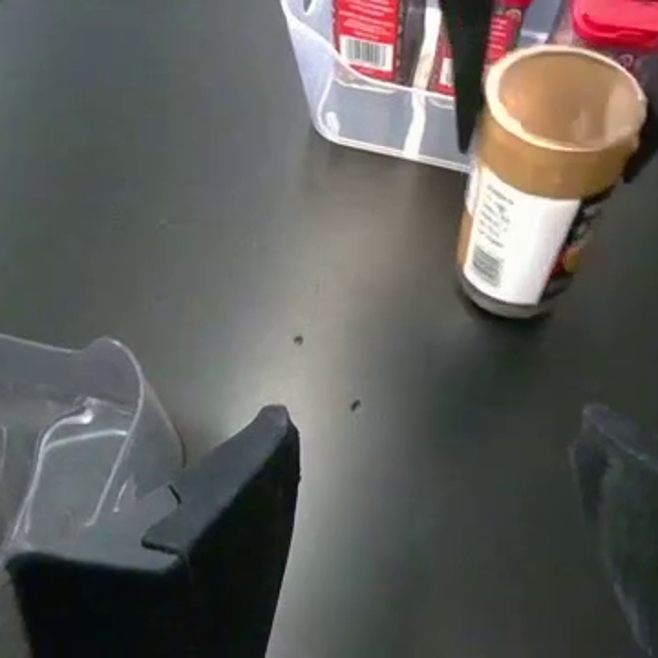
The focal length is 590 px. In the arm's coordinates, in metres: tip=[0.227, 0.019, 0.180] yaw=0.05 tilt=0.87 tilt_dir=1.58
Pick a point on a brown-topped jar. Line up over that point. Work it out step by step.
Brown-topped jar: pixel (540, 180)
Going straight down, the gripper lands at: (388, 571)
Offset right in the picture ~ 0.049 m
Offset up in the picture ~ 0.113 m
Picture right, in the arm's axes = (cos(yaw), sin(yaw)) = (cos(0.05), sin(0.05)) = (0.999, 0.050)
Picture up, in the arm's axes = (-sin(yaw), cos(yaw)) = (-0.050, 0.999)
Move = offset right * picture right + offset up * picture up = 0.049 * (0.999, 0.050) + 0.113 * (-0.050, 0.999) = (0.043, 0.115) m
Goal = tip + move = (0.227, 0.019) + (0.043, 0.115) = (0.270, 0.134) m
Length of the move = sqrt(0.043**2 + 0.115**2) = 0.123 m
Lined up already (within 0.02 m)? 0.123 >= 0.02, so no
